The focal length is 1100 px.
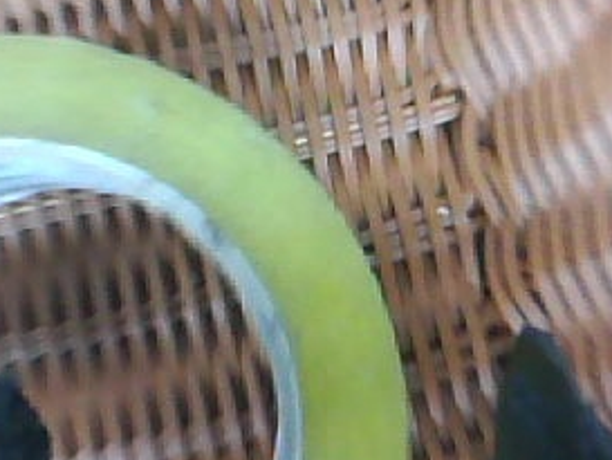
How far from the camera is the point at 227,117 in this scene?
0.17 metres

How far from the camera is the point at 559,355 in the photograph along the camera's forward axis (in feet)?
0.38

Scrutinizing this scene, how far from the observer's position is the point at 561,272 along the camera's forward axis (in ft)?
0.64

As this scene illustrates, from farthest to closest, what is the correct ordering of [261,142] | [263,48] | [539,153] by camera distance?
[263,48] > [539,153] > [261,142]

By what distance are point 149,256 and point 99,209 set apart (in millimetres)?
14

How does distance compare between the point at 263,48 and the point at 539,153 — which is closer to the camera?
the point at 539,153

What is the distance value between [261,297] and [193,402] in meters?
0.05

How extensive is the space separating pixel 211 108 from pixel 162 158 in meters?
0.01

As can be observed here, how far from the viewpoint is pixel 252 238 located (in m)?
0.16

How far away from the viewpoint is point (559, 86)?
18.4 centimetres

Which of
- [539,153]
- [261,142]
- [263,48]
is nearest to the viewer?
[261,142]

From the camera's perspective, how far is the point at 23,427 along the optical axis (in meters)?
0.11

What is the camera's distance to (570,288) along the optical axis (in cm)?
19.3

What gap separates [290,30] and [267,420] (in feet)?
0.25

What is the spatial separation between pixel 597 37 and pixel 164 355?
3.90 inches

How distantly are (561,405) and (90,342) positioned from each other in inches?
4.93

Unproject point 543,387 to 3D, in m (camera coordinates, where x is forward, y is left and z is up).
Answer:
(0.111, -0.024, -0.016)

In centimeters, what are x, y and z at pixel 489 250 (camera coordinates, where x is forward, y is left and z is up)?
(21.1, -3.5, -0.4)

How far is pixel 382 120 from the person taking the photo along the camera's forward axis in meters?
0.21

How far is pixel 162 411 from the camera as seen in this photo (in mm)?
212

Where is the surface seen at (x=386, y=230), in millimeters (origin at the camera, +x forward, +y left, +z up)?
(213, -16, 0)

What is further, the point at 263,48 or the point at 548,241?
the point at 263,48

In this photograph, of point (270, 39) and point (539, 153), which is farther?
point (270, 39)
